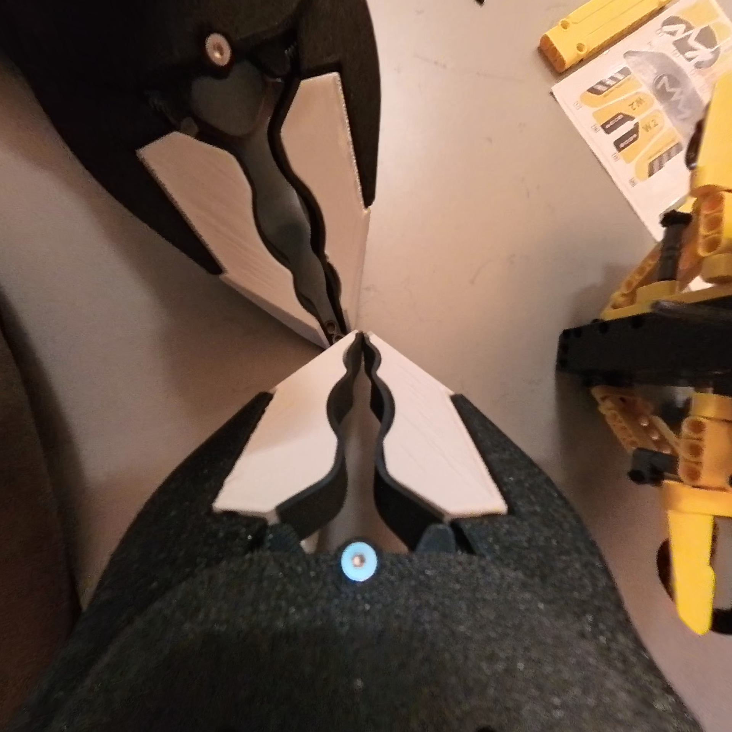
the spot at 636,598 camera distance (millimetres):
174
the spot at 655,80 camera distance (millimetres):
189
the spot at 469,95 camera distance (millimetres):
181
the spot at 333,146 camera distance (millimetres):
105
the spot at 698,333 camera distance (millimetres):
109
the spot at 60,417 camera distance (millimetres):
156
